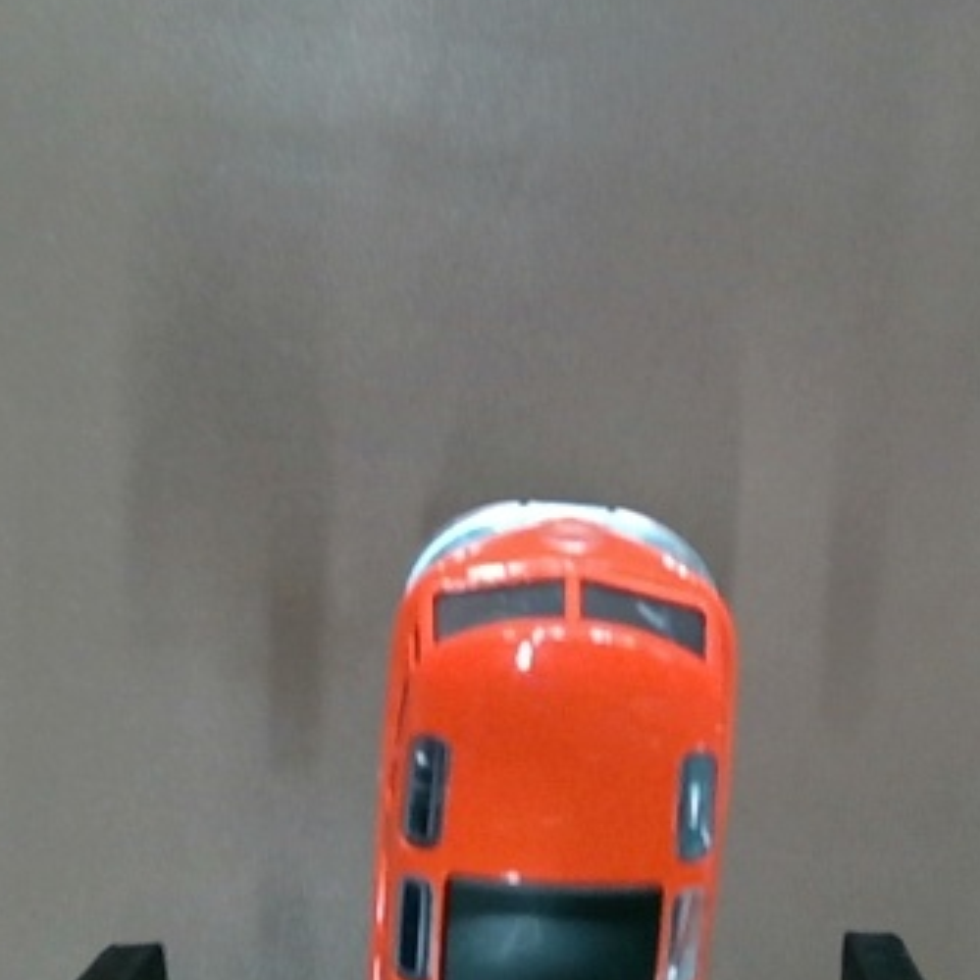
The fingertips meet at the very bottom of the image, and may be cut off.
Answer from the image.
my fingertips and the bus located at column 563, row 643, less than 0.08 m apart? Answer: Yes
